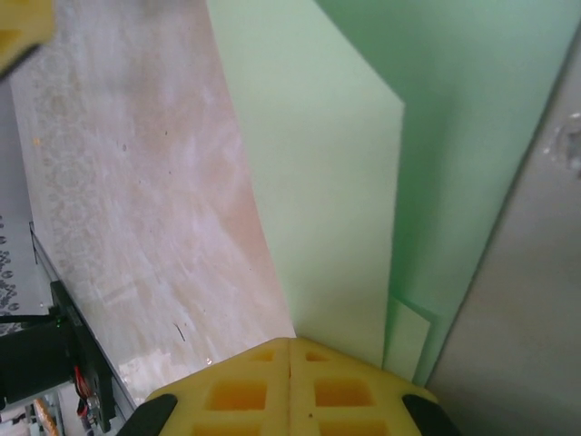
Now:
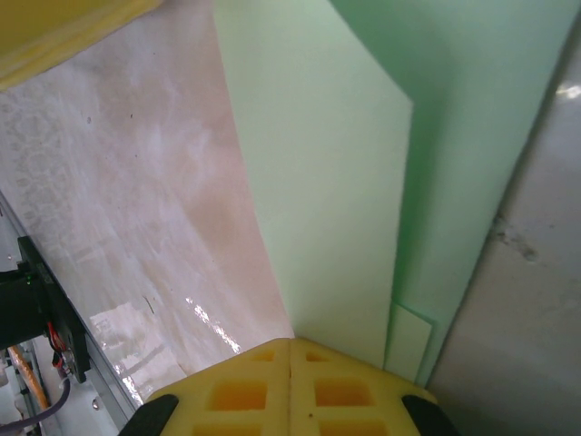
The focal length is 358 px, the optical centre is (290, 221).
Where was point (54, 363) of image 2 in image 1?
[79, 412]
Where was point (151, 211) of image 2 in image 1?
[184, 227]
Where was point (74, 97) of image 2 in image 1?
[111, 129]
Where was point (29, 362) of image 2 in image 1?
[54, 417]
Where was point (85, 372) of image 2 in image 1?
[110, 420]
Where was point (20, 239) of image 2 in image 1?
[52, 283]
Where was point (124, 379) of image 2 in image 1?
hidden
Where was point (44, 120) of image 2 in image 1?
[81, 159]
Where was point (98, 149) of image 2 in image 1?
[132, 175]
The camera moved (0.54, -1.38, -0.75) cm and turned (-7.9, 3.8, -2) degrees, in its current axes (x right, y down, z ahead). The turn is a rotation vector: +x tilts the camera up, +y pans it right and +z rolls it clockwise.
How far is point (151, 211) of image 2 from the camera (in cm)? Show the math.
Same point in image 1: (184, 227)
Lens distortion: small
Corrected for the turn = (184, 227) rotated by (7.9, -3.8, 2) degrees = (157, 173)
Parallax in y = 173 - 211 = -38 px
Pixels from centre = 173 - 221 = -48 px
Depth = (focal length × move down - pixels from centre × move ahead) / parallax = (358 × (-1.38) - (-48) × (-0.75)) / (-38) = (-494.04 - 36) / (-38) = -530.04 / (-38) = 13.9 cm
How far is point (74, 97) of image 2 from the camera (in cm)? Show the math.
Same point in image 1: (111, 129)
Lens distortion: small
Corrected for the turn = (111, 129) rotated by (7.9, -3.8, 2) degrees = (75, 62)
Parallax in y = 62 - 97 = -35 px
Pixels from centre = 62 - 221 = -159 px
Depth = (focal length × move down - pixels from centre × move ahead) / parallax = (358 × (-1.38) - (-159) × (-0.75)) / (-35) = (-494.04 - 119.25) / (-35) = -613.29 / (-35) = 17.5 cm
